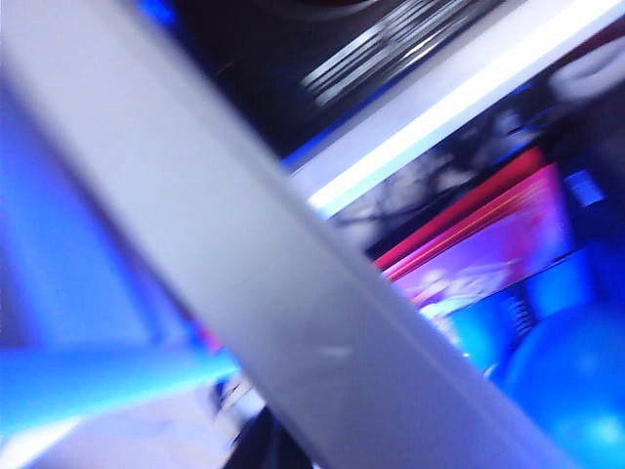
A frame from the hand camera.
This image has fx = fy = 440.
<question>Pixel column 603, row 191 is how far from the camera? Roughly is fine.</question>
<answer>Depth: 24 in.</answer>
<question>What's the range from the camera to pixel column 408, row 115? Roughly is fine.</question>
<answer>Estimated at 15 in.</answer>
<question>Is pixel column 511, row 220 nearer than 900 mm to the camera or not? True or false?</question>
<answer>True</answer>
